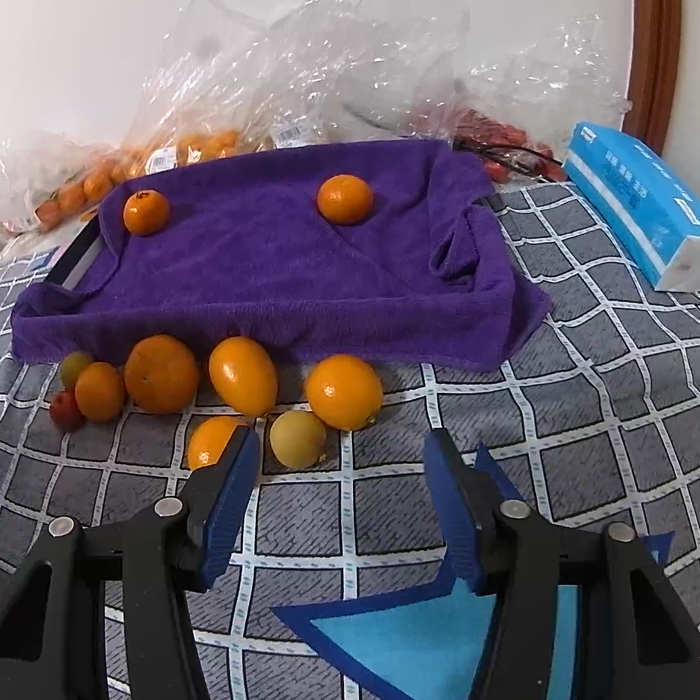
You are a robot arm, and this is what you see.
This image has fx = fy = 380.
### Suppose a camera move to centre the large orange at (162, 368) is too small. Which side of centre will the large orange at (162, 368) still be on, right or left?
Left

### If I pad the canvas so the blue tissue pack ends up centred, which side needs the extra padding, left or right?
Right

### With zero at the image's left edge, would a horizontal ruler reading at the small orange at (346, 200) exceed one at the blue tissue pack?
No

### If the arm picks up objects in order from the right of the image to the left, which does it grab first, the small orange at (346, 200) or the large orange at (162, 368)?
The small orange

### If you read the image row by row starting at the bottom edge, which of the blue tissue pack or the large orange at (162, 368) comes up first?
The large orange

